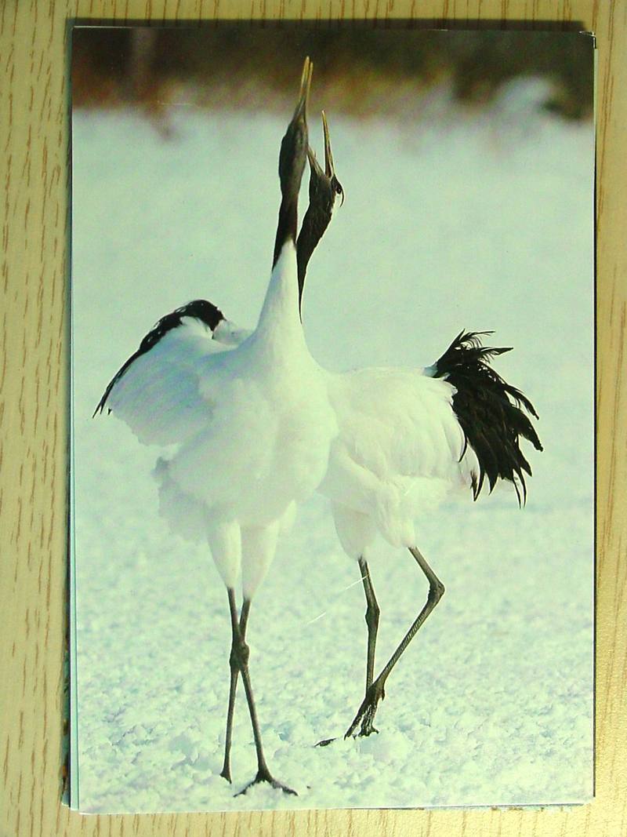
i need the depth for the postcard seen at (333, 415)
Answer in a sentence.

The scene depth at the postcard seen at (333, 415) is 23.0 cm.

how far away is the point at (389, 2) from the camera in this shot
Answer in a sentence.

The range from the camera to the point at (389, 2) is 23.8 cm.

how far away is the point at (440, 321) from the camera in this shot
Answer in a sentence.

The photo places the point at (440, 321) at a depth of 23.6 cm.

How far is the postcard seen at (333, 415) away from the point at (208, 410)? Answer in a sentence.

The segment joining the postcard seen at (333, 415) and the point at (208, 410) has a length of 2.3 cm.

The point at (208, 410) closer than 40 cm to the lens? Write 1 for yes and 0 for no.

1

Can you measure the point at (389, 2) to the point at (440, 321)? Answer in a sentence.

The Euclidean distance from the point at (389, 2) to the point at (440, 321) measures 6.3 cm.

